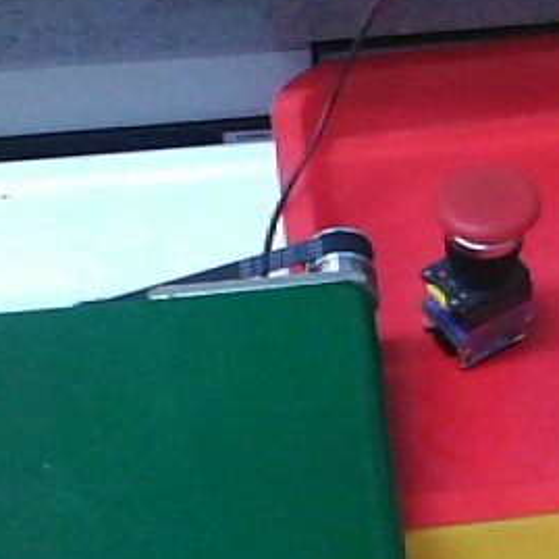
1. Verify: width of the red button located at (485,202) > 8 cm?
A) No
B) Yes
A)
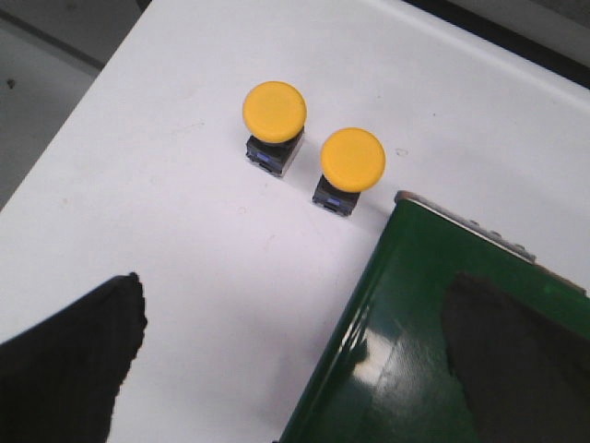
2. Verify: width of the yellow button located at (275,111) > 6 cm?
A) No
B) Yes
A)
